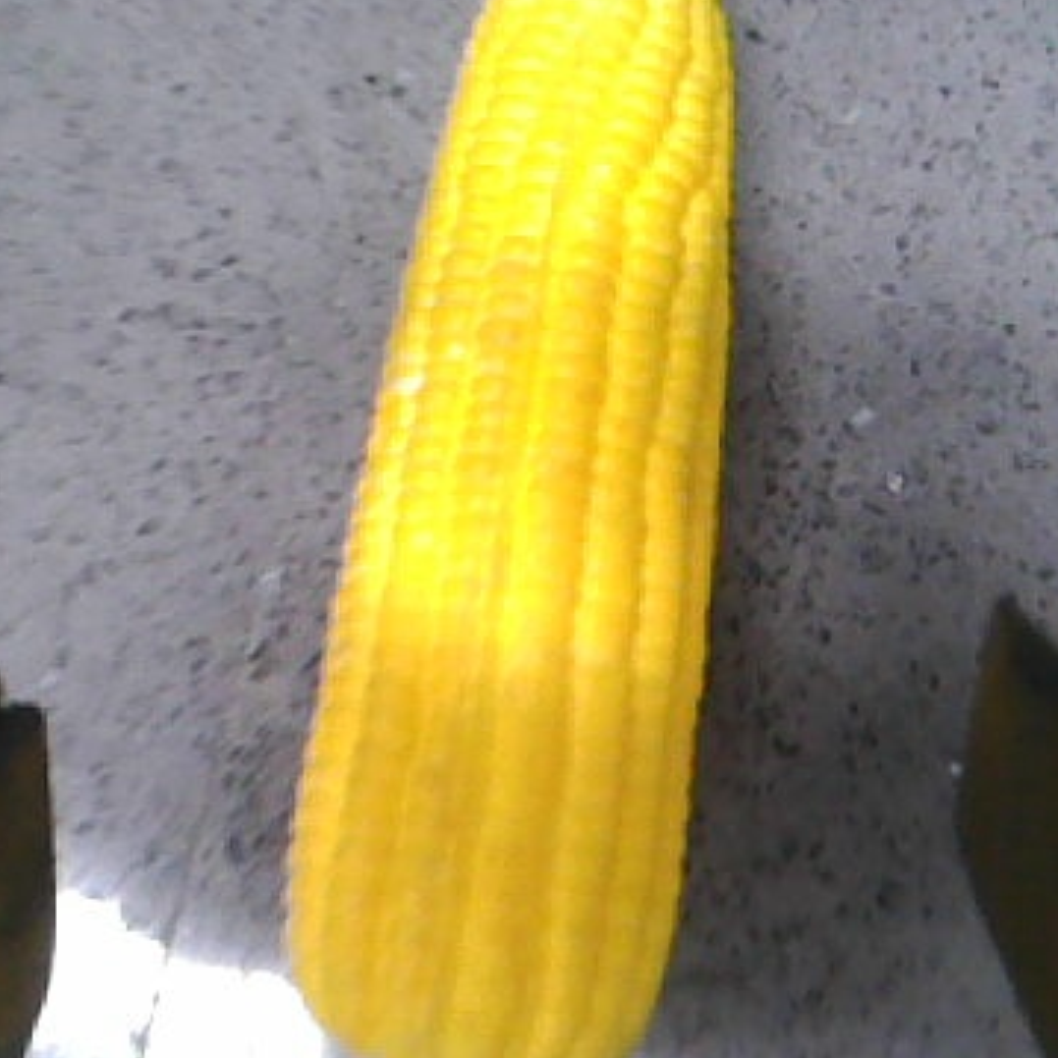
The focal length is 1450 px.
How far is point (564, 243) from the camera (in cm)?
19.1
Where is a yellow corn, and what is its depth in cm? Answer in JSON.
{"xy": [496, 776], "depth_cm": 17.3}
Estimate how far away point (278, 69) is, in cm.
24.2
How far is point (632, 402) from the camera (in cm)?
18.9
